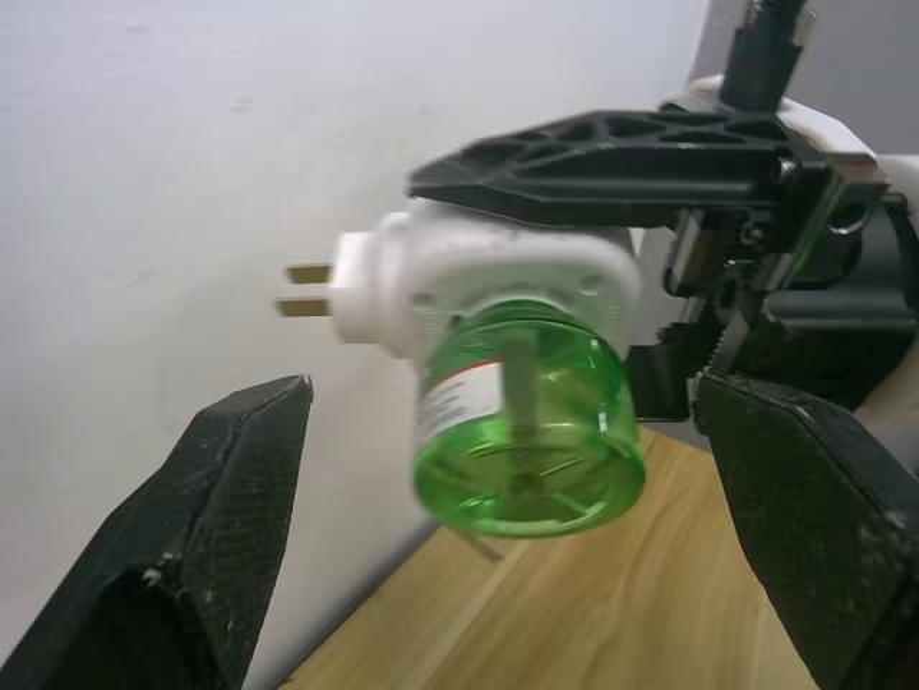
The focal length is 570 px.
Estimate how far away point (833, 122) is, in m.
0.13
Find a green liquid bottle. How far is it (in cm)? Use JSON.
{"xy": [527, 439], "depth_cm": 8.8}
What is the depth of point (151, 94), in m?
0.14
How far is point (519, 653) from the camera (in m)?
0.29
